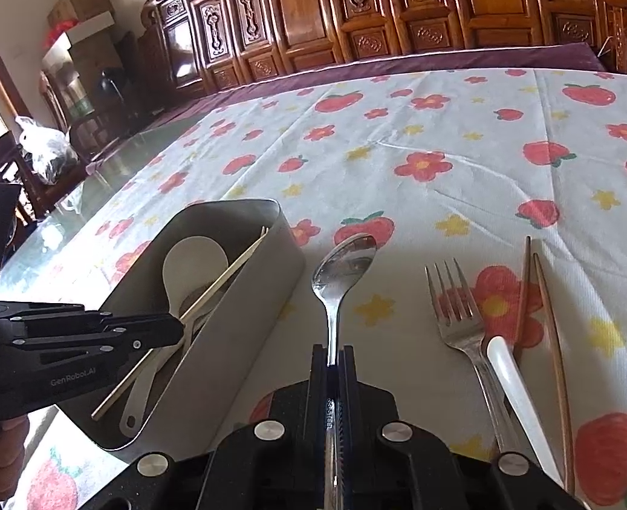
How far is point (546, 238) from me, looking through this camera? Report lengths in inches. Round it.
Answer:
Roughly 9 in from the viewpoint.
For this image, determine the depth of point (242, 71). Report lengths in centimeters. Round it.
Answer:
The depth is 146 cm.
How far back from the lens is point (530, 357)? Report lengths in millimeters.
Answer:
173 mm, roughly.
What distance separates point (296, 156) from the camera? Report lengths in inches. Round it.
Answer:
It's about 18 in away.
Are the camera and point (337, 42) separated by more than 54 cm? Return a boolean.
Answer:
True
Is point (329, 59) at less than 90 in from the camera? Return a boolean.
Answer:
True
